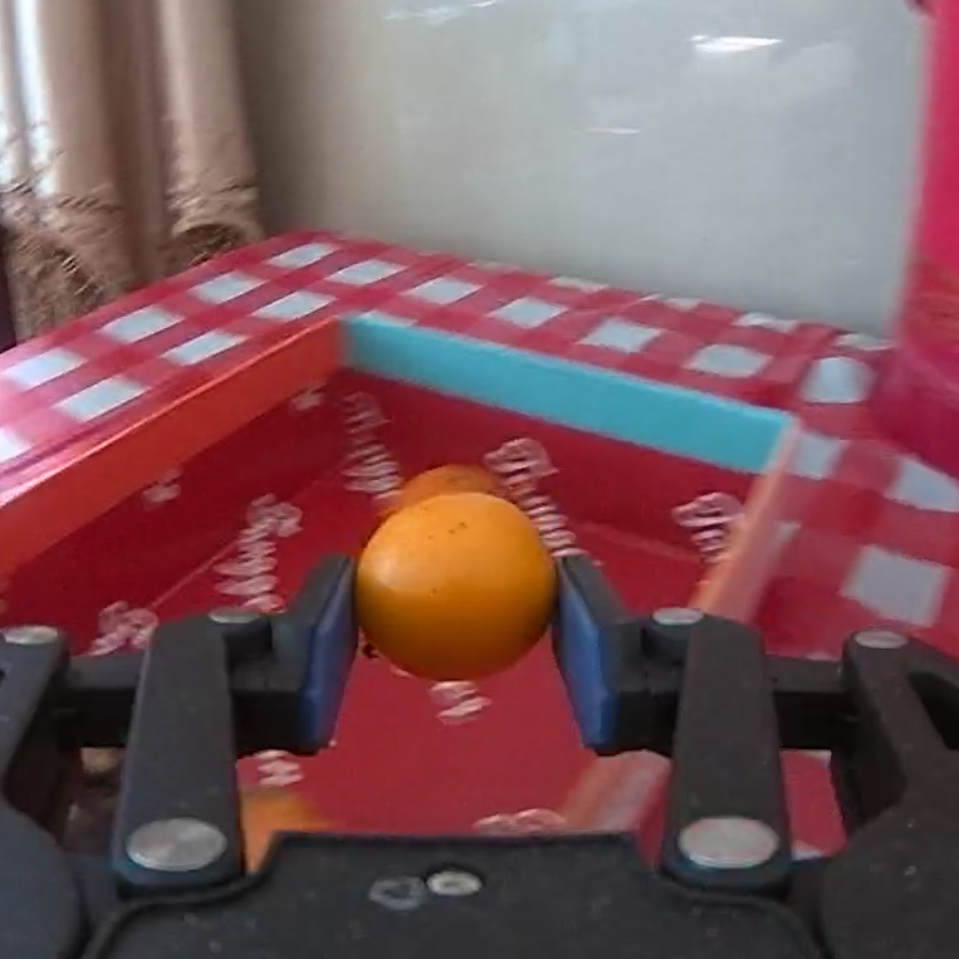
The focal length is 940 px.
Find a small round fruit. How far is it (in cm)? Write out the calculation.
Pixel: (454, 582)
Edge pixels: (455, 493), (455, 679)
Size in pixels = 679 - 493 = 186 px
Actual size ~ 2.7 cm
Depth = focal length * actual size / size in pixels = 940 * 2.7 / 186 = 13.6 cm
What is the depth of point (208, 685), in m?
0.080
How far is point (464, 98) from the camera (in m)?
0.585
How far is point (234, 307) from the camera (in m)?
0.515
